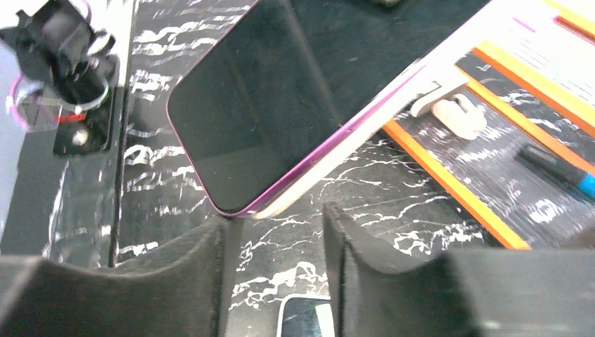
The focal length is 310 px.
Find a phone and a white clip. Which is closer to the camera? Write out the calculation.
Phone: pixel (304, 312), depth ≈ 31.2 cm
White clip: pixel (457, 112), depth ≈ 41.3 cm
Depths: 31.2 < 41.3
Closer to the camera: phone
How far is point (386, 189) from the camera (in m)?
0.393
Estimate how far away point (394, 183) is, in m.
0.397
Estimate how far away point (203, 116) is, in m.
0.124
